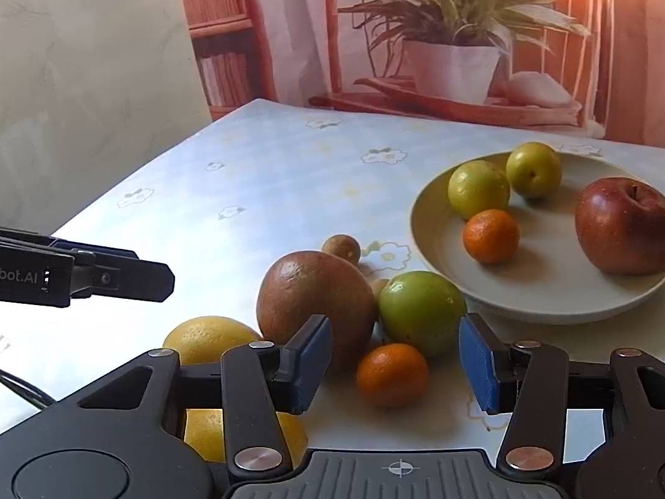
Question: What depth does the camera see the large brown fruit at column 305, row 284 at? Tell me briefly.
Answer: About 22.4 centimeters from the camera.

Question: Give your best guess for how wide the orange at column 393, row 373 is. Tell me briefly.
Answer: 3.5 centimeters

Question: How far off is the beige plate at column 548, row 284 from the large brown fruit at column 305, row 284? Tell me briefly.
Answer: Approximately 15.5 centimeters.

